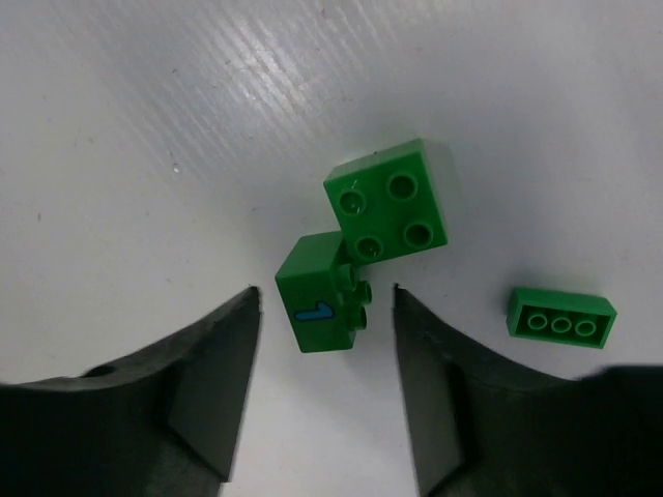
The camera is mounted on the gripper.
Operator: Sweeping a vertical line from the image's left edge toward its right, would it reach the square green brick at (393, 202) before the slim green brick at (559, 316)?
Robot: yes
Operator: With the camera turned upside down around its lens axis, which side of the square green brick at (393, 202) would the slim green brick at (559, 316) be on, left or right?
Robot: left
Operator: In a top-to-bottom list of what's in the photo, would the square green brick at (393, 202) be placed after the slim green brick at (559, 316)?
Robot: no
